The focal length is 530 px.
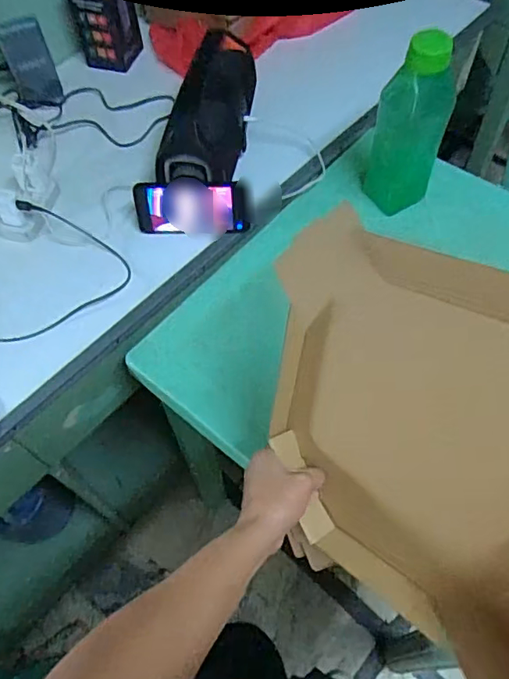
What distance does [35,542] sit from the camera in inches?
45.36

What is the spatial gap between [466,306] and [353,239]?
0.105 metres

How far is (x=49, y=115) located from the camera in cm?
93.8

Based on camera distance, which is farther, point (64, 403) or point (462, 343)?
point (64, 403)

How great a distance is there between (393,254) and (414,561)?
10.57 inches

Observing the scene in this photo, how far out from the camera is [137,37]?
101.9 centimetres

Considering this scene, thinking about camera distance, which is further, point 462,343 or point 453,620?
point 453,620

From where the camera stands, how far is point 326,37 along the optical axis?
1.091 m

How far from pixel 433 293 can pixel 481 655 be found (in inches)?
11.71

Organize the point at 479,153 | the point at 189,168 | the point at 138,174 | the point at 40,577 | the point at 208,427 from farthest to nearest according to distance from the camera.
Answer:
the point at 479,153 → the point at 40,577 → the point at 138,174 → the point at 189,168 → the point at 208,427

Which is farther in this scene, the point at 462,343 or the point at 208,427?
the point at 208,427

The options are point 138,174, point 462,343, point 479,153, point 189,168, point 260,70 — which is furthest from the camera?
point 479,153

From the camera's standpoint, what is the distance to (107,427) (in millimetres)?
1228

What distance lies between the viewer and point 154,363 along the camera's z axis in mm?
725

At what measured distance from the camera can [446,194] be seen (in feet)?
2.818

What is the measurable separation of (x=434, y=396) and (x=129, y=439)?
3.132 feet

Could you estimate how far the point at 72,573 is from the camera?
4.027 ft

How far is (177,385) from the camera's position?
0.712 metres

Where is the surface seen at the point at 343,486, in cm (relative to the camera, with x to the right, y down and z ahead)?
(8.5, 14.1, 51.1)

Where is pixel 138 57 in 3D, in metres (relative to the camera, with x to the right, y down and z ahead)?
(-0.223, -0.542, 1.026)

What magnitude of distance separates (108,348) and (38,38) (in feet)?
1.914

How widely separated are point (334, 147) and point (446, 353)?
22.32 inches

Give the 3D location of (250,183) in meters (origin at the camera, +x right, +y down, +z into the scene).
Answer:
(-0.006, -0.245, 0.841)
